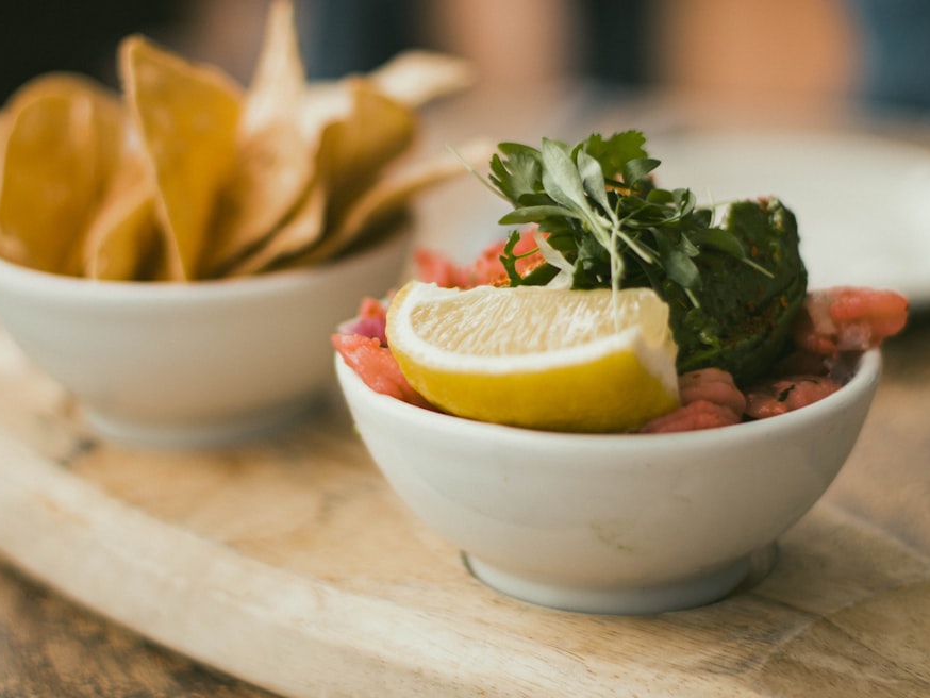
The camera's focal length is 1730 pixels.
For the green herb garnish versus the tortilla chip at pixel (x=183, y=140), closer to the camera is the green herb garnish.
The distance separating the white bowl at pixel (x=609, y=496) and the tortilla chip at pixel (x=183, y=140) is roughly 18.2 centimetres.
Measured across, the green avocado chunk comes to 3.8 centimetres.
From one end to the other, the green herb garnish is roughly 7.1 centimetres.
